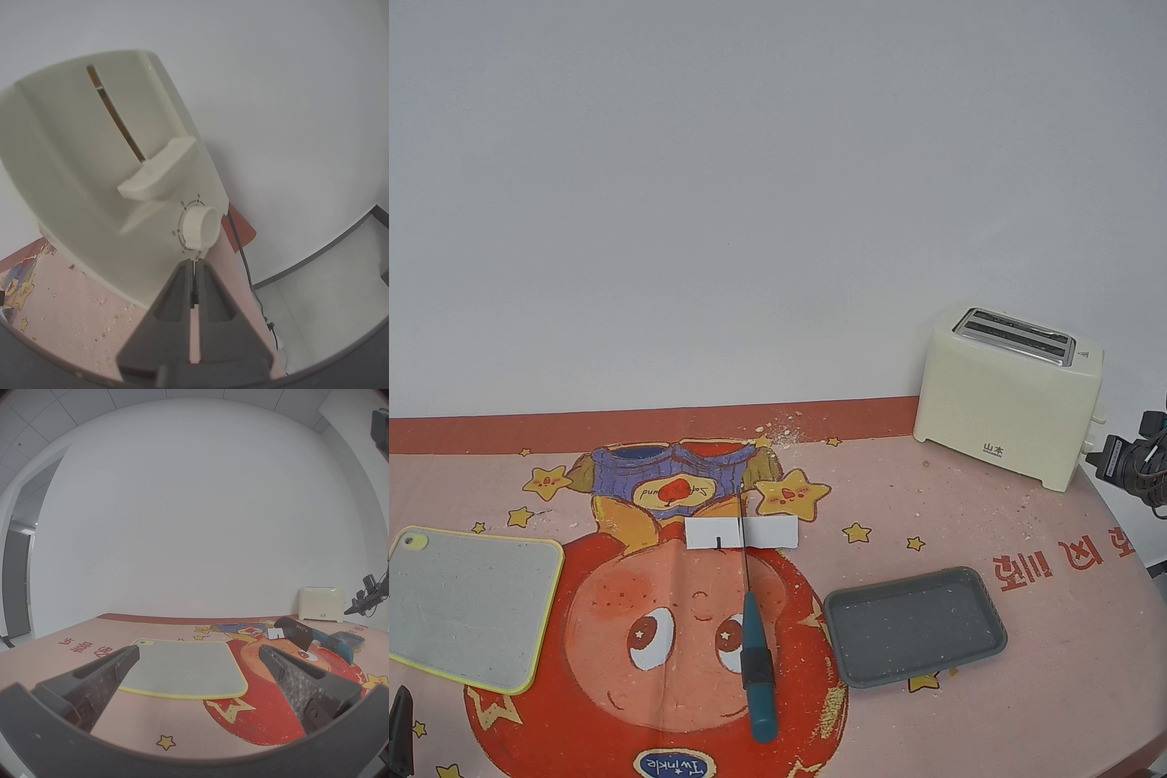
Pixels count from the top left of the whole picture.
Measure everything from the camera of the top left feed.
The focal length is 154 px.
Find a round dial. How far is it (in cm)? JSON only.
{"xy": [200, 227], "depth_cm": 9.2}
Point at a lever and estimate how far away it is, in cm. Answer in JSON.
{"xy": [156, 175], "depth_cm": 6.5}
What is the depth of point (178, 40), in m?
0.187
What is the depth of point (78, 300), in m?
0.124
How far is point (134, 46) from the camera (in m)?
0.180
